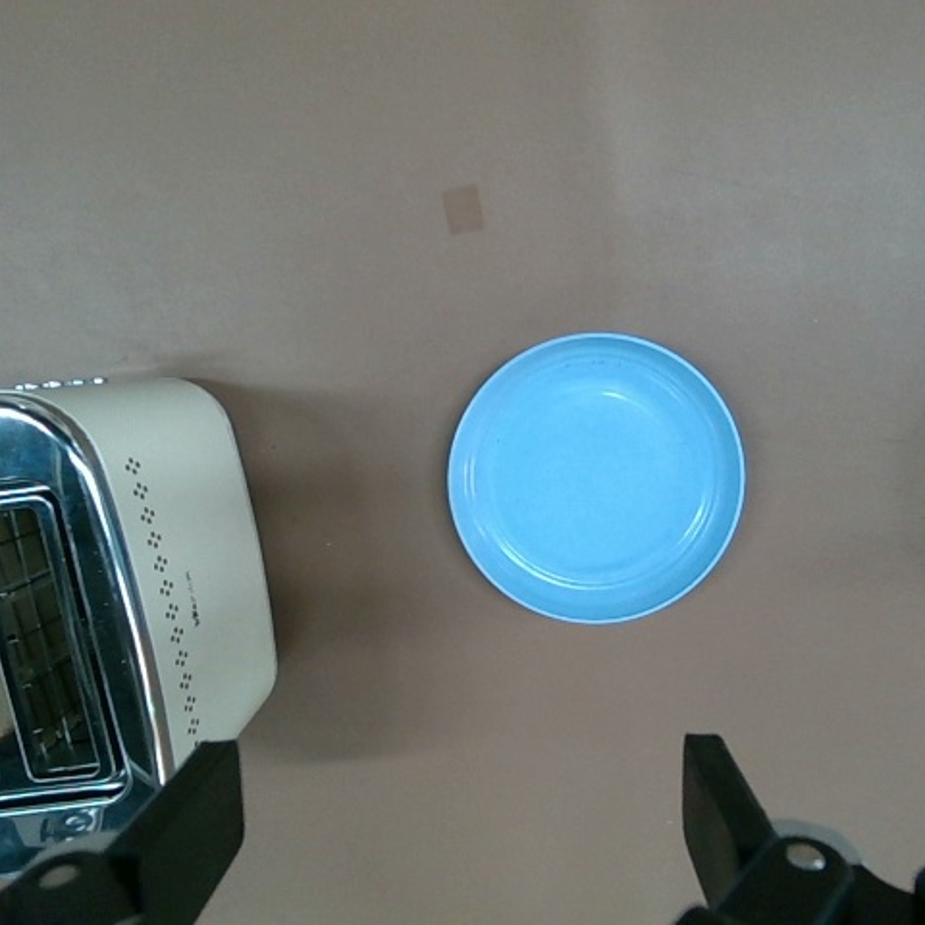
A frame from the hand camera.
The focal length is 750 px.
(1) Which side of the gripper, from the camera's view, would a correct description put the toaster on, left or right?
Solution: left
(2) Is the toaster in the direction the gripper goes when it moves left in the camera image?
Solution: yes
